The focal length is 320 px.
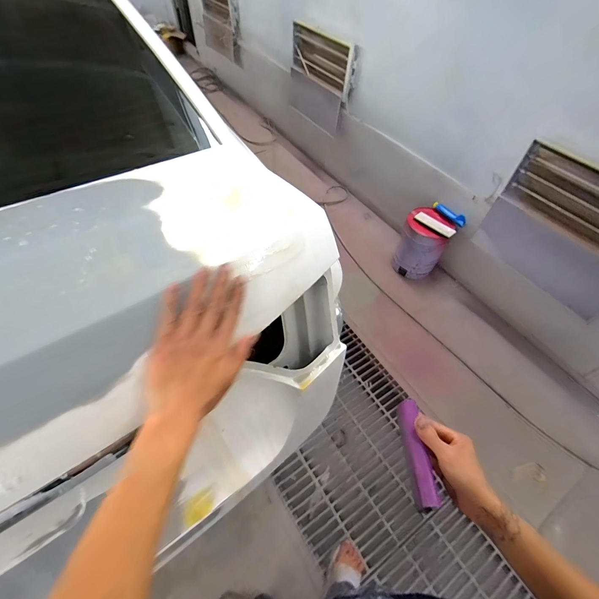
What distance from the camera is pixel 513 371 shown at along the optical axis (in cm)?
151.7

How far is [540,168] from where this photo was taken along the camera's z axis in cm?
120.6

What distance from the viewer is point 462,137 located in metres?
1.497

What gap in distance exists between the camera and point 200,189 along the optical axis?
54.9cm

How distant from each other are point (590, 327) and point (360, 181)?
147.8 cm

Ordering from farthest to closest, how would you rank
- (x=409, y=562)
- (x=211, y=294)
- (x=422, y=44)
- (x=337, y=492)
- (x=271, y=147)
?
(x=271, y=147), (x=422, y=44), (x=337, y=492), (x=409, y=562), (x=211, y=294)

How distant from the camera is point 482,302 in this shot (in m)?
1.696

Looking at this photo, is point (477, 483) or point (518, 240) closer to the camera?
point (477, 483)

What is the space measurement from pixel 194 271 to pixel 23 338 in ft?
0.589

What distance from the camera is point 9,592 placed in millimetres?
397

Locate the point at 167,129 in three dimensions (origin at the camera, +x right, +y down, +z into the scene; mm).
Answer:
(-536, -687, 1281)

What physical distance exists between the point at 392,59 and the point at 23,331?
6.691ft

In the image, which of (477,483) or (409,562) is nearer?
(477,483)

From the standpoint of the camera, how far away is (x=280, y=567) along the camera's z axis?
113.6 cm

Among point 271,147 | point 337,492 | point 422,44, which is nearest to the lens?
point 337,492

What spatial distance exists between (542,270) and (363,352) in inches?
34.24

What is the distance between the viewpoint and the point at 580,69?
0.854 metres

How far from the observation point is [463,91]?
137.9 cm

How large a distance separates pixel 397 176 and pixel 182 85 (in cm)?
140.5

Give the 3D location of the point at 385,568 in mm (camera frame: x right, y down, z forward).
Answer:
(315, 991, 1165)

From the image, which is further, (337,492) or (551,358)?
(551,358)

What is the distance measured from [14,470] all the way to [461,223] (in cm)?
177.6

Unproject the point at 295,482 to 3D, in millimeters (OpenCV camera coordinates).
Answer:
(-19, 772, 1335)
